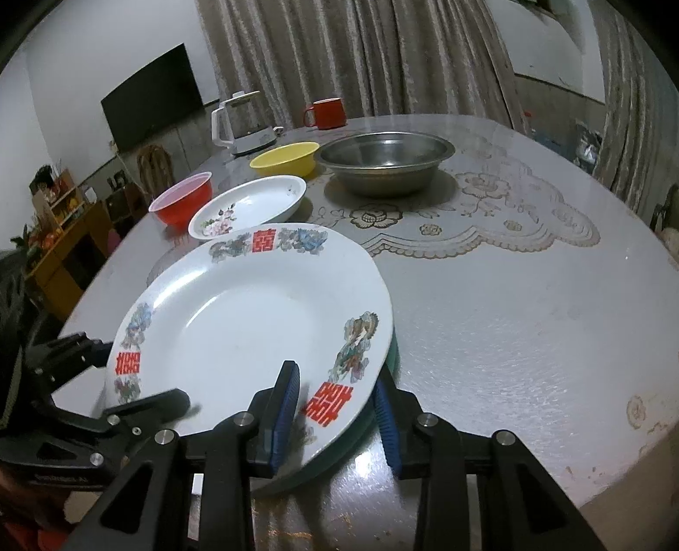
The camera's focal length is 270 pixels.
(1) Find which of pixel (232, 163) and pixel (324, 222) lies farther from the camera.
A) pixel (324, 222) B) pixel (232, 163)
Solution: B)
(2) Nearer to camera: pixel (451, 95), or pixel (488, 394)?
A) pixel (488, 394) B) pixel (451, 95)
Solution: A)
(3) Estimate the distance from the camera to pixel (367, 105).
A) 228 cm B) 159 cm C) 111 cm D) 78 cm
Solution: B)
